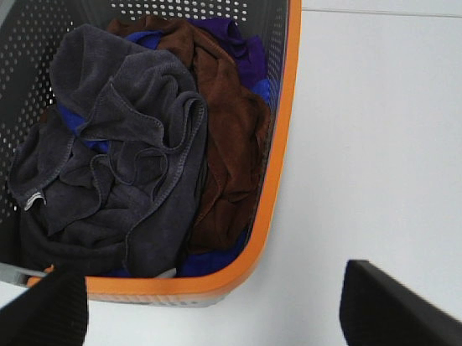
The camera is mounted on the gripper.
Prompt: The perforated grey basket at pixel <5, 92> doesn't move. Which direction in the frame, up or down, does the dark grey towel at pixel <112, 209> have to travel to reach it?
A) up
B) down
Response: A

Prompt: Which way across the photo must the brown cloth at pixel <240, 115> be dragged so that it reaches the dark grey towel at pixel <112, 209>? Pick right or left.
A) right
B) left
Response: B

Prompt: In comparison with the dark grey towel at pixel <112, 209>, is the perforated grey basket at pixel <5, 92> positioned left or right in the photo?
A) right
B) left
Response: B

Prompt: Image-space vertical direction of the brown cloth at pixel <240, 115> relative to the dark grey towel at pixel <112, 209>: up or down?
A) down
B) up
Response: B

